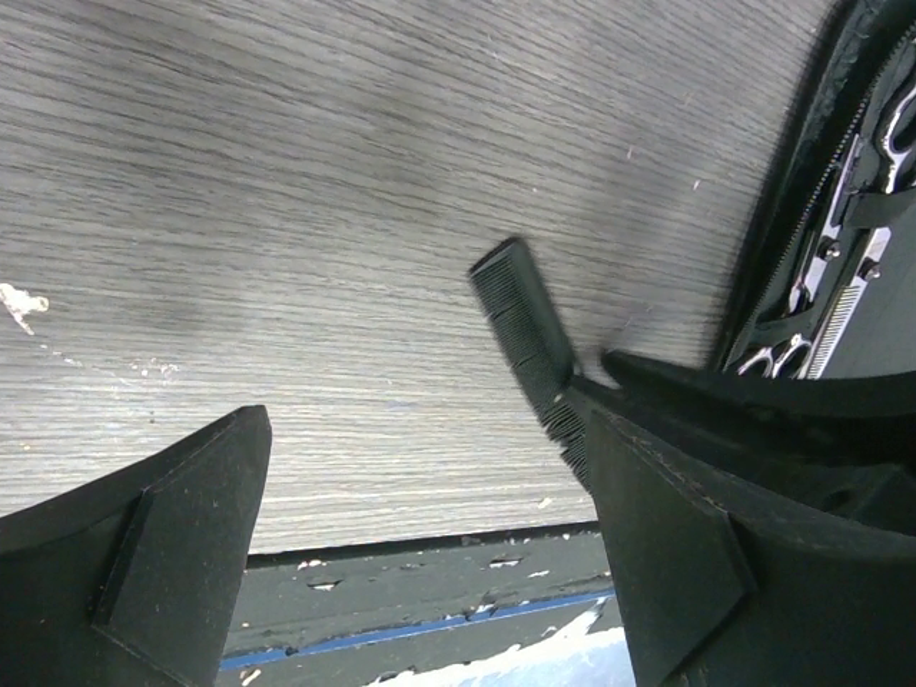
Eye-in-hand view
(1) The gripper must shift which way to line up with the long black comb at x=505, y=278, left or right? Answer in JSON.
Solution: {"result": "right"}
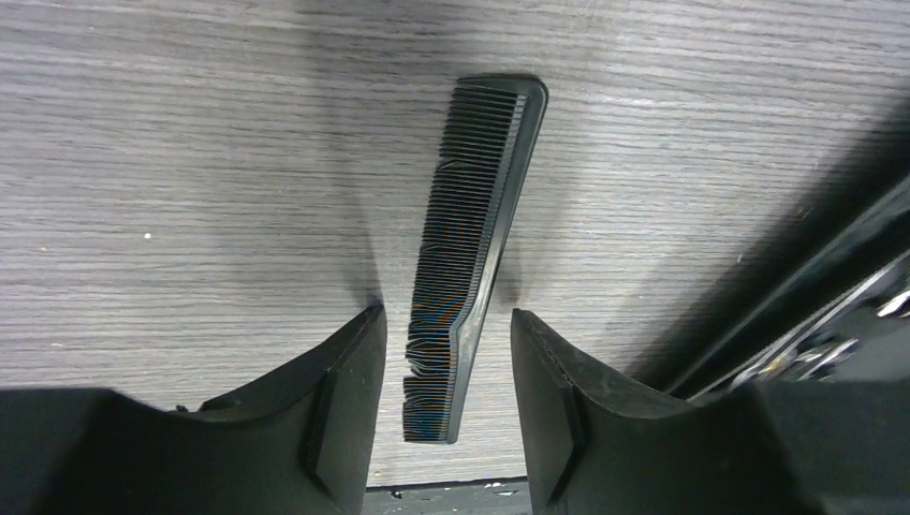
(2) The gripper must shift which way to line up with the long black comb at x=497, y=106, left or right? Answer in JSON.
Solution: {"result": "right"}
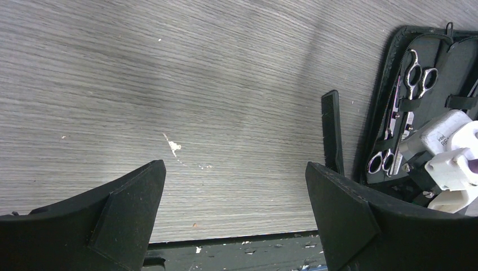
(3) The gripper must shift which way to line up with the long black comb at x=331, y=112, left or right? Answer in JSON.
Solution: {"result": "right"}
